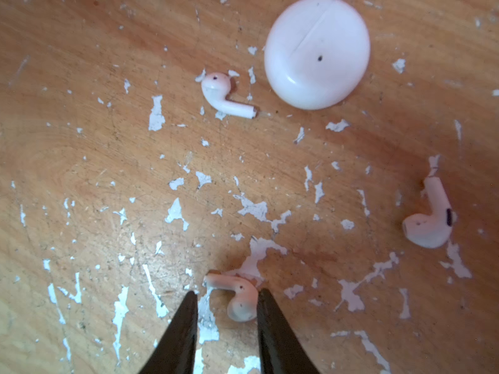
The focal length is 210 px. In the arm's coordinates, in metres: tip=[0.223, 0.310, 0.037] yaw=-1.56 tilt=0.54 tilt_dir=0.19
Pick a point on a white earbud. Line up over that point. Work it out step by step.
White earbud: pixel (242, 304)
Where the gripper would land: (229, 282)
Offset right in the image ≈ 0.007 m
Offset up in the image ≈ -0.009 m
Image right, in the arm's axes = (cos(yaw), sin(yaw)) = (cos(-1.56), sin(-1.56)) = (0.011, -1.000)
Image up, in the arm's axes = (-sin(yaw), cos(yaw)) = (1.000, 0.011)
Move = offset right × image right + offset up × image up = 0.007 × (0.011, -1.000) + (-0.009) × (1.000, 0.011) = (-0.009, -0.007) m
Target = tip + move = (0.223, 0.310) + (-0.009, -0.007) = (0.214, 0.303) m
Distance to move = √((-0.009)² + (-0.007)²) = 0.011 m
Already lined up (within 0.02 m)? 0.011 < 0.02, so yes
